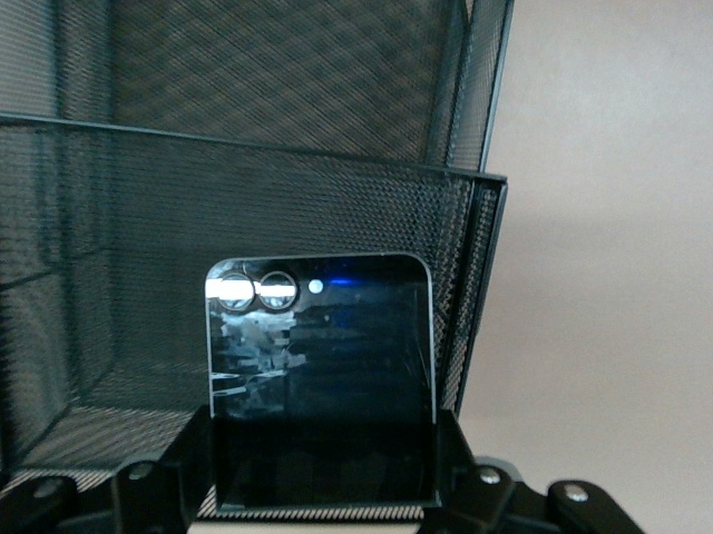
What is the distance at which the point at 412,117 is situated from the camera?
33.4 centimetres

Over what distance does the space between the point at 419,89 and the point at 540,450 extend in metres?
0.362

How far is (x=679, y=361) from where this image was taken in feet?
1.370

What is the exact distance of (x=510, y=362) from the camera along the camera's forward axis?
1.312 feet

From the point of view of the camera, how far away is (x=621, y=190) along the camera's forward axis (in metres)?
0.367

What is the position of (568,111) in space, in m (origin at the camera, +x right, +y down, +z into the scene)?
(0.169, -0.127, 0.346)

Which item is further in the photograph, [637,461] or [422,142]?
[637,461]

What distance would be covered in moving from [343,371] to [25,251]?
0.643 ft

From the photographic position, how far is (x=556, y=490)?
103mm

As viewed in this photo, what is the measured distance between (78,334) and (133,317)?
0.048m

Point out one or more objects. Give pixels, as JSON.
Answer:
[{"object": "basket", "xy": [279, 167]}]

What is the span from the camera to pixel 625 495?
1.492 ft

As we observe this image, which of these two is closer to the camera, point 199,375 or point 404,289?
point 404,289

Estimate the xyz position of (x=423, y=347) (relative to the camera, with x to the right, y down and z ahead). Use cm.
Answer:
(2.2, 2.7, 14.7)

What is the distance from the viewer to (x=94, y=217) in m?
0.291

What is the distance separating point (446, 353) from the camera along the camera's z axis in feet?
0.792

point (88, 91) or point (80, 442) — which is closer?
point (80, 442)

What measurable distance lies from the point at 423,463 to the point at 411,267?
0.217 ft
